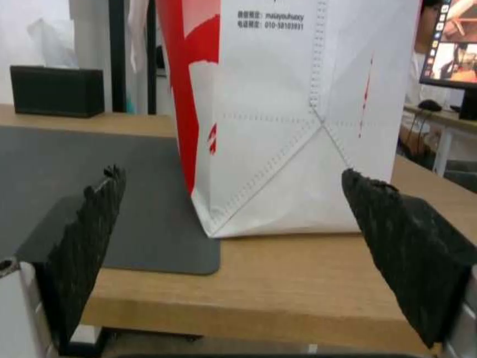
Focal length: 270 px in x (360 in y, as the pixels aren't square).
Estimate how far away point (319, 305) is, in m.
0.194
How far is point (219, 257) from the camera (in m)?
0.233
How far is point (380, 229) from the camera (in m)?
0.101
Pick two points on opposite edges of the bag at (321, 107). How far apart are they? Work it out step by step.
Physical span ≈ 21.3 cm
Edge pixels: (175, 107), (401, 107)
Span in pixels = 401 - 175 = 226 px
